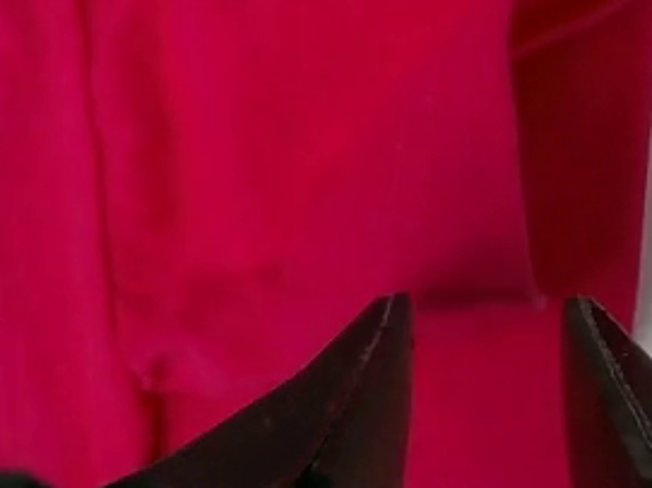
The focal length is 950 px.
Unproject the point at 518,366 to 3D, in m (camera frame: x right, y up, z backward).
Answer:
(0.040, -0.025, -0.194)

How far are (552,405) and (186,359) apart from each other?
0.280 ft

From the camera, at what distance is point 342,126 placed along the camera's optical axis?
19.7 cm

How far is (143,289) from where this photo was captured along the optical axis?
0.23 m

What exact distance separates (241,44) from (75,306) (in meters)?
0.08

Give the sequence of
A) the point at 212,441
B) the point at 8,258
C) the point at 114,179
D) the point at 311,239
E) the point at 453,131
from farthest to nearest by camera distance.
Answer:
the point at 8,258 → the point at 114,179 → the point at 311,239 → the point at 453,131 → the point at 212,441

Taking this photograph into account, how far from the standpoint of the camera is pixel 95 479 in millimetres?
255

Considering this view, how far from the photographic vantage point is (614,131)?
0.17 meters

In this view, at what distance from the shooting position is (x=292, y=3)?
19.7cm

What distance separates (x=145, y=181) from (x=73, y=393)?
0.06 metres

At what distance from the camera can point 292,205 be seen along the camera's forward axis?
208 mm

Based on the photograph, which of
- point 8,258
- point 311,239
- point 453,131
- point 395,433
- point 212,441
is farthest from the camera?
point 8,258

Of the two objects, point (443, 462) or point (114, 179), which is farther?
point (114, 179)

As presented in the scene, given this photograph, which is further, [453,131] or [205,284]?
[205,284]

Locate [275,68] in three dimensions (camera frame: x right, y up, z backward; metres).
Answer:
(-0.010, 0.037, -0.202)

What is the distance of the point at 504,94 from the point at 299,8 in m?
0.05

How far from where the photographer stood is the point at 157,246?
0.749 ft

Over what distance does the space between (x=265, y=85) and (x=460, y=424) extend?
0.08 meters

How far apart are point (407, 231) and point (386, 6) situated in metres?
0.04

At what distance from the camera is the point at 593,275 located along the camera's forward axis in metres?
0.18

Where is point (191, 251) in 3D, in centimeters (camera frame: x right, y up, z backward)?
(-3.0, -0.1, -22.4)

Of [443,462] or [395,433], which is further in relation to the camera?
[443,462]

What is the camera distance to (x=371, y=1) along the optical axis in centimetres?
18.8
